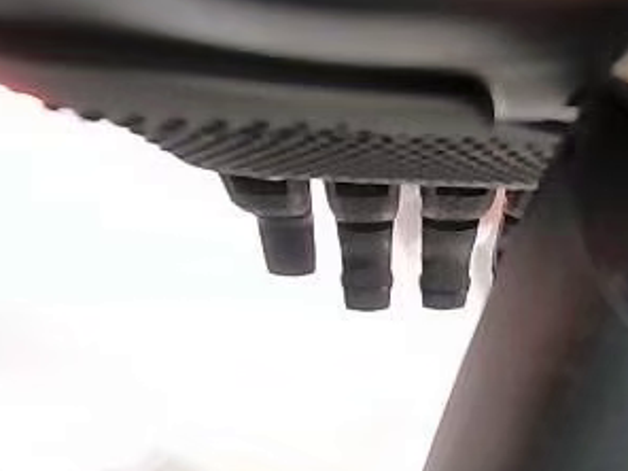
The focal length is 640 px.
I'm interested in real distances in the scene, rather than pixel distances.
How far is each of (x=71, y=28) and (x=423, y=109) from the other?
0.031 metres

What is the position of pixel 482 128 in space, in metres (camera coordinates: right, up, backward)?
(0.017, 0.011, -0.066)

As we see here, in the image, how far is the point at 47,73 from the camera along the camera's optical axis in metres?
0.068

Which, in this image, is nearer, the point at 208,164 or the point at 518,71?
the point at 518,71

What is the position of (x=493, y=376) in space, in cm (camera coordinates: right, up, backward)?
(1.7, -1.3, -5.8)

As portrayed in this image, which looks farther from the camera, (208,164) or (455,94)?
(208,164)

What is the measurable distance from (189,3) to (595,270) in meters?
0.038

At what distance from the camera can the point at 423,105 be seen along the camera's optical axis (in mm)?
63

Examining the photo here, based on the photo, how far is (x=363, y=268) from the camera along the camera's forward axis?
6.93 inches

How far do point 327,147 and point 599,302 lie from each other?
0.038 meters

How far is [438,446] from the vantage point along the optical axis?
71 millimetres

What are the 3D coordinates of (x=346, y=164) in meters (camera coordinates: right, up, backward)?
(0.004, 0.008, -0.081)

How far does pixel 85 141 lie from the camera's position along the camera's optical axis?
0.880 metres

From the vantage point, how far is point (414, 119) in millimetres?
66

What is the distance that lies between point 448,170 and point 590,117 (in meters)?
0.026

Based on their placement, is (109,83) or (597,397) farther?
(109,83)

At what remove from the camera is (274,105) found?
0.223 feet

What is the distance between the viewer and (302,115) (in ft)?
0.228

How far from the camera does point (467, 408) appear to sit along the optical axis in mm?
63

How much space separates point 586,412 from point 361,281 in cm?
13.8
